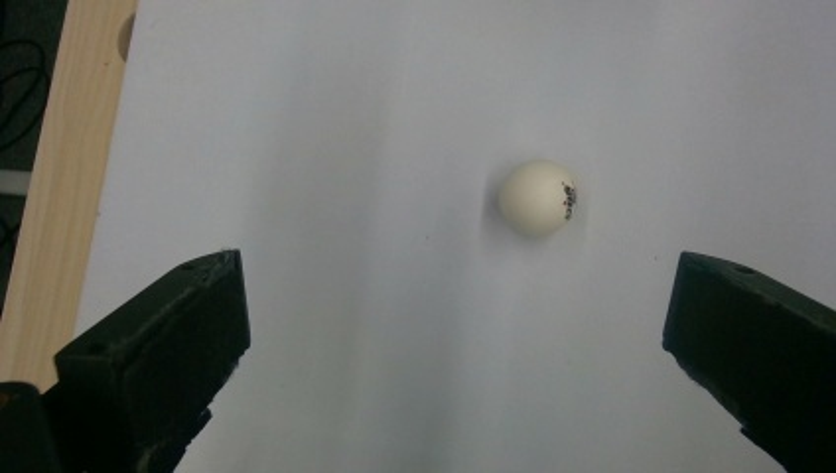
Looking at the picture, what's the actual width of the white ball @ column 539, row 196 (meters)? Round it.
That'd be about 0.04 m.
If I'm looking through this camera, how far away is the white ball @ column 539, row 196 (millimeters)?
It's about 211 mm away.
